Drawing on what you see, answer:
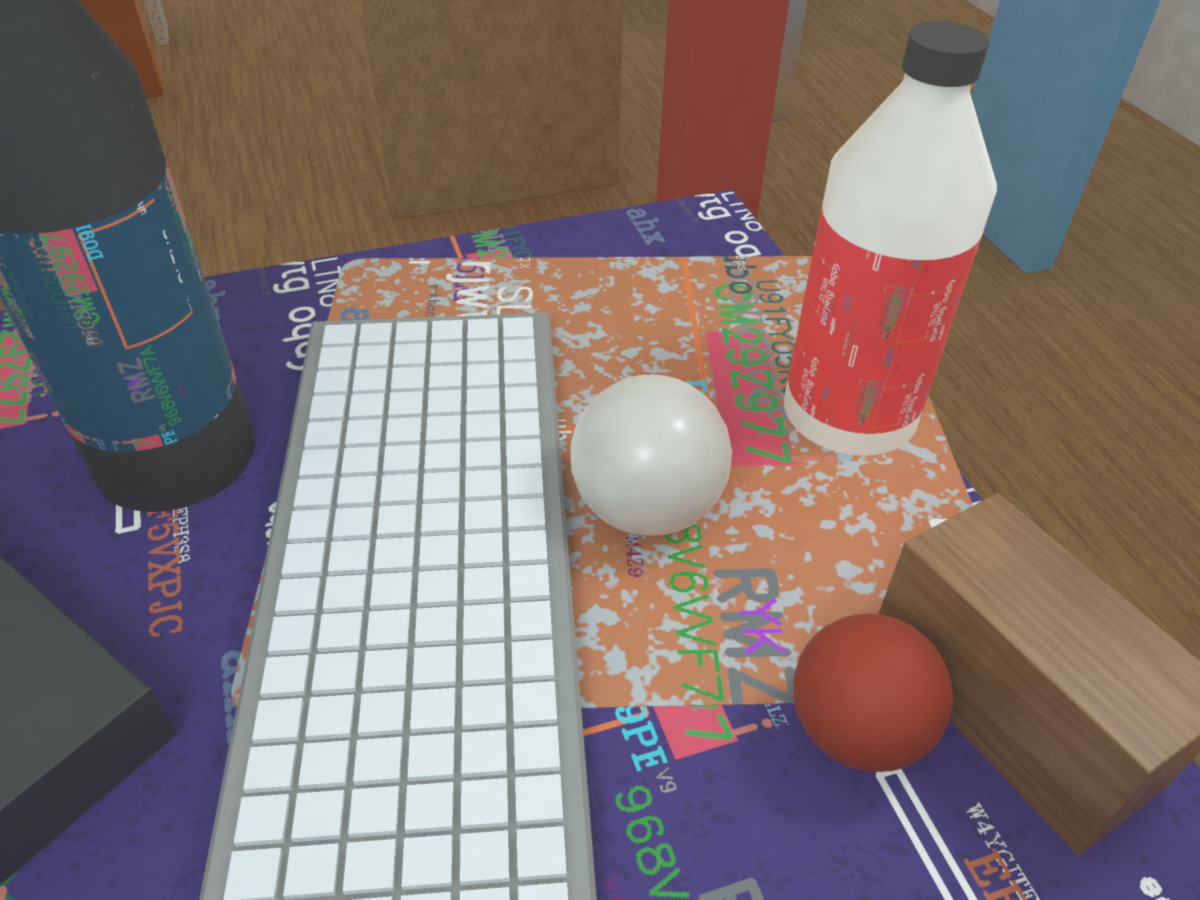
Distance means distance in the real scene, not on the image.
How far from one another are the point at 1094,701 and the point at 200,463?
37.5 cm

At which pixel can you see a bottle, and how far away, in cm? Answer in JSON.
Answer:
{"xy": [893, 251], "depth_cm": 40.9}

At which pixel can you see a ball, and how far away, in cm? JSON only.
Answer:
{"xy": [650, 455], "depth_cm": 40.3}

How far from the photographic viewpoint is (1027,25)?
79.51 inches

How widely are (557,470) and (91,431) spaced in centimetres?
20.2

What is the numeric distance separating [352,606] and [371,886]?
114 mm

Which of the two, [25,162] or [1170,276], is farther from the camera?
[1170,276]

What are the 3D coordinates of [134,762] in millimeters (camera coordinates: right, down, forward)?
(-172, 116, 366)

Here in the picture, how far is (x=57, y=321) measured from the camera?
14.95 inches

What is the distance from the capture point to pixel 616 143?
7.700 feet

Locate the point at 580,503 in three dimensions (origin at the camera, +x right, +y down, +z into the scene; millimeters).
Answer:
(-9, 25, 466)

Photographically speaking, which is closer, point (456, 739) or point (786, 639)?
point (456, 739)

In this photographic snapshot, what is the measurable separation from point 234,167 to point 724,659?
7.876 feet

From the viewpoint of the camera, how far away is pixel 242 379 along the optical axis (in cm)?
52.5

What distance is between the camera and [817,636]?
365 millimetres

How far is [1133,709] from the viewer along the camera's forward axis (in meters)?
0.322

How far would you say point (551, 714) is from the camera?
14.51 inches

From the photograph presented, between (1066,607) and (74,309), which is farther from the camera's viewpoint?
(74,309)

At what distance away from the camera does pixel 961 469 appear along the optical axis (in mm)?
1759
